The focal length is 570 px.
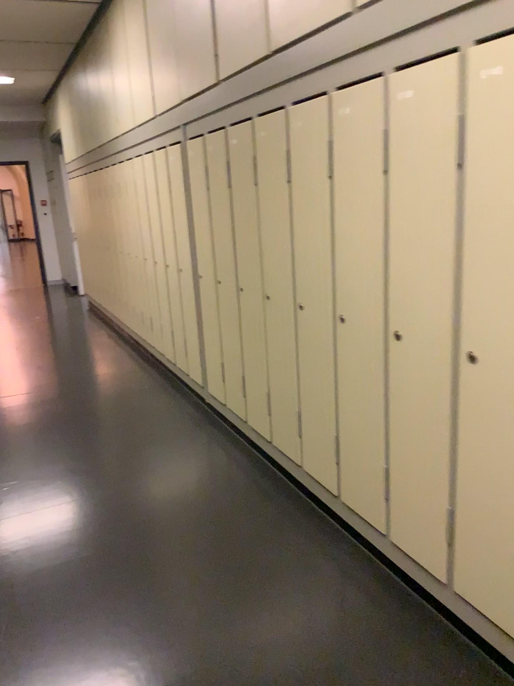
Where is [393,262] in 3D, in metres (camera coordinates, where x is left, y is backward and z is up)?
(-0.44, -1.84, 0.23)

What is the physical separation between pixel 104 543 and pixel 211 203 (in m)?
1.85

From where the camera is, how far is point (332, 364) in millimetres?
2277

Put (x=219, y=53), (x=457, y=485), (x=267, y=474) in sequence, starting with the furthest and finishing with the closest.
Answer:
(x=267, y=474), (x=219, y=53), (x=457, y=485)

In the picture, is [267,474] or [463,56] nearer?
[463,56]

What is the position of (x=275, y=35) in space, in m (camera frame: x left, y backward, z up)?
(-0.08, -2.18, 1.15)

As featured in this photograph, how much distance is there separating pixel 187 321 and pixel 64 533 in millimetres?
1743

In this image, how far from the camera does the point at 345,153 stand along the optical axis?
1.94m

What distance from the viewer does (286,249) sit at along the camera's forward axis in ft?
8.09

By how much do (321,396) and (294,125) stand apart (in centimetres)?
110

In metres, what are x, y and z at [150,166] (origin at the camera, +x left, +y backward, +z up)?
(0.80, -4.32, 1.28)

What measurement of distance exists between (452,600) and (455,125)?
4.75ft

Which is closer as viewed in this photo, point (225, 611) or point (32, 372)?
point (225, 611)

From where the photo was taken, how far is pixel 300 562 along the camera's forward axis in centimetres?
226

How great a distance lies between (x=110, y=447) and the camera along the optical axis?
3.41 meters

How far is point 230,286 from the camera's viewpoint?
3152 millimetres

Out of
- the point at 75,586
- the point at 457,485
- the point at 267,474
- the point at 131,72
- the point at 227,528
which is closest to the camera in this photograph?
the point at 457,485

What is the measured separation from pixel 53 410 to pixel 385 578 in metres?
2.77

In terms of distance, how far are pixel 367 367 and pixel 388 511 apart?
1.75 feet

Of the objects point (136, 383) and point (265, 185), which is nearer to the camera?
point (265, 185)

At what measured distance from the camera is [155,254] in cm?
437

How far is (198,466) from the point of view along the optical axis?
3119 mm

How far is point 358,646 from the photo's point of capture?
1831 mm
